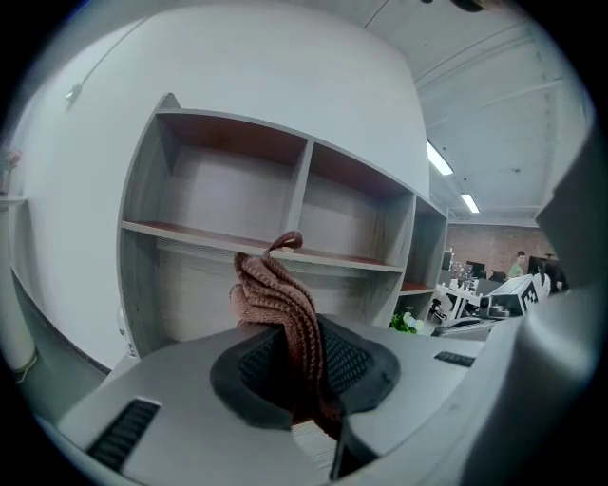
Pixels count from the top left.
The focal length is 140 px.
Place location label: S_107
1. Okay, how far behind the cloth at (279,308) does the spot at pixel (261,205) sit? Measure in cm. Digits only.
24.8
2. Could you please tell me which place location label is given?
The place location label given is S_107.
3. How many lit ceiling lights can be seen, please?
Two lights
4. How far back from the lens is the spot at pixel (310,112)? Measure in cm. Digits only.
35.9
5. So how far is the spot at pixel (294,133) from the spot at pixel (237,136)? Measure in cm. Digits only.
12.1
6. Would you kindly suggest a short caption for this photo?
Gripper holding a brown cloth by shelves
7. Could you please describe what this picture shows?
A fisheye view from a gripper shows a folded brown cloth held in its dark jaws in front of an empty grey shelving unit, with an office area in the background on the right.
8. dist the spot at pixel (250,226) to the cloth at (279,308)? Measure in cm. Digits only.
28.2
